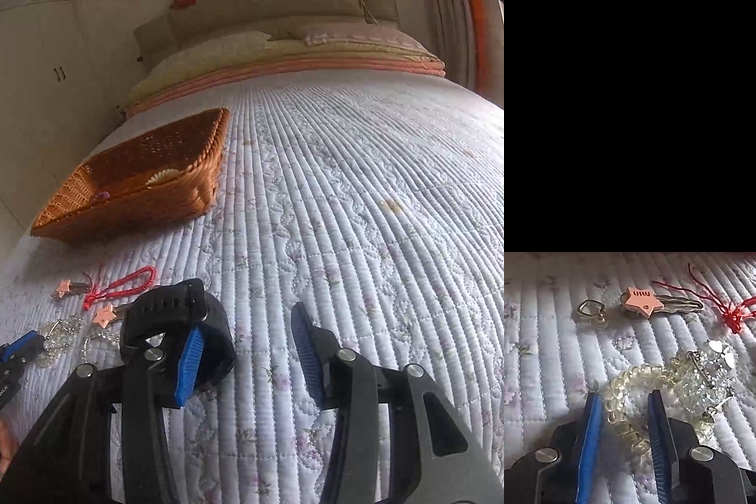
What's the length of the vector from the surface at (695, 401) to the heart clasp at (590, 310)?
Answer: 0.083 m.
Estimate depth: the heart clasp at (590, 310).
Answer: 0.166 m.
what depth is the surface at (755, 314) at
Answer: 0.178 m.
Estimate the true distance between the surface at (692, 305) and the surface at (661, 355).
Answer: 0.047 m.
Judging from the image, how far is the surface at (755, 314) from the surface at (745, 372)?
Answer: 0.049 m.
the depth at the surface at (538, 481)?
Answer: 0.071 m.
What is the depth value of the surface at (695, 401)?
Answer: 0.129 m.
